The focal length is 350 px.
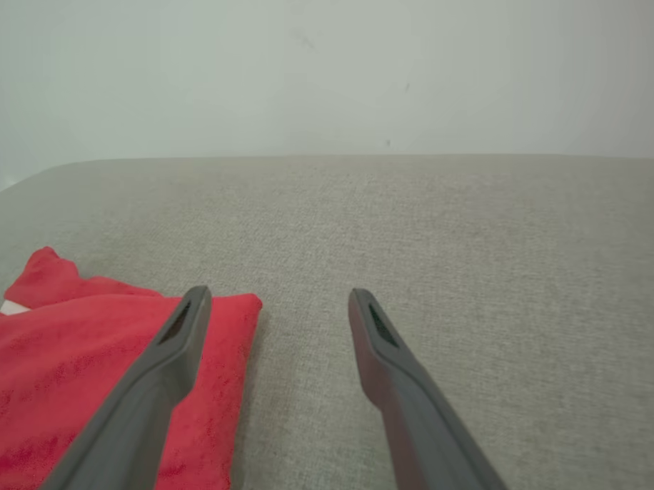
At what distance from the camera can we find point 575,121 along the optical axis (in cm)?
54.0

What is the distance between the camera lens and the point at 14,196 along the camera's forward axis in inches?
17.12

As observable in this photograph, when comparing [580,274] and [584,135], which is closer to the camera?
[580,274]

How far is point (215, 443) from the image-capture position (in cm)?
13.2

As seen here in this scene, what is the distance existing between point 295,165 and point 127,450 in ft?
1.09

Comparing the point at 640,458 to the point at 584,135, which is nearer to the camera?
the point at 640,458

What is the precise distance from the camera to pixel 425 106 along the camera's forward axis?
57.1 cm

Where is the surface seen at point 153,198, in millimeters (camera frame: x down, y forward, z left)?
(-46, 332, 173)

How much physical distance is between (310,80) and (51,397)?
0.56m

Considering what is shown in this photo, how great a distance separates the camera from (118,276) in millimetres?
237

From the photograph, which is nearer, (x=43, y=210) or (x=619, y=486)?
(x=619, y=486)

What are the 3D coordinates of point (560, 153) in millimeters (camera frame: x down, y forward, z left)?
(-140, 573, -356)

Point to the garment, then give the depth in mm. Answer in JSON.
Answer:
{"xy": [42, 390], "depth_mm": 133}

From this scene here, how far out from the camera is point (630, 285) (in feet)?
0.65

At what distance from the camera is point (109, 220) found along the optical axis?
30.9cm

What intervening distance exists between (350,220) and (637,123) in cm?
51.1

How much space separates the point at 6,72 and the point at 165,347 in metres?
0.97

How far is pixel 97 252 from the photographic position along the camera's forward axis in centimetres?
26.7
